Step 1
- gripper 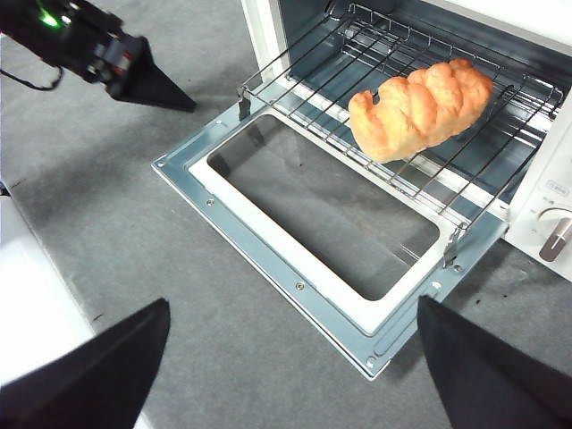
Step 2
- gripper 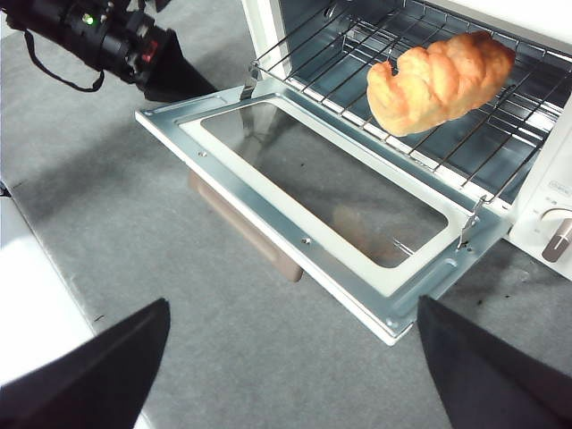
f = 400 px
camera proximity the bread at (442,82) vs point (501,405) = point (501,405)
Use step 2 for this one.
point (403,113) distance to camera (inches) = 11.6
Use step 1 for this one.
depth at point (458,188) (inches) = 13.3
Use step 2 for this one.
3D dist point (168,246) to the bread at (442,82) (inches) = 11.3
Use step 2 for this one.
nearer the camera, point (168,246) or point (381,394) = point (381,394)
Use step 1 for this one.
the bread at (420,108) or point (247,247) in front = bread at (420,108)
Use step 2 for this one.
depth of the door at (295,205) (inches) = 11.4
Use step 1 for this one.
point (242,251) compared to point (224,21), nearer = point (242,251)
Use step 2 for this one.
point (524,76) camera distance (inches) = 15.4
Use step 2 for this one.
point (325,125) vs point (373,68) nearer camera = point (373,68)
